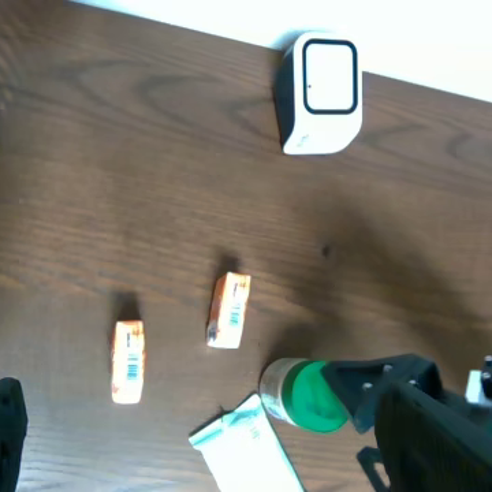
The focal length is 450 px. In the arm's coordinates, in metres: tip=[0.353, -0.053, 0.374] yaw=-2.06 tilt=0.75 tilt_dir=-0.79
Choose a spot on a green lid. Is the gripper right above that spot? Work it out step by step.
Green lid: pixel (317, 412)
Where the gripper would land: (96, 368)
Error right in the picture ≈ 0.190 m
Error up in the picture ≈ -0.036 m
Picture right, in the arm's axes = (cos(yaw), sin(yaw)) = (cos(-2.06), sin(-2.06)) = (-0.470, -0.883)
Picture up, in the arm's axes = (-sin(yaw), cos(yaw)) = (0.883, -0.470)
Move = error right × picture right + error up × picture up = 0.190 × (-0.470, -0.883) + (-0.036) × (0.883, -0.470) = (-0.121, -0.151) m
New position = tip + move = (0.353, -0.053) + (-0.121, -0.151) = (0.232, -0.204) m
Length of the move = √((-0.121)² + (-0.151)²) = 0.193 m
Lined up (within 0.02 m)? 0.193 ≥ 0.02, so no
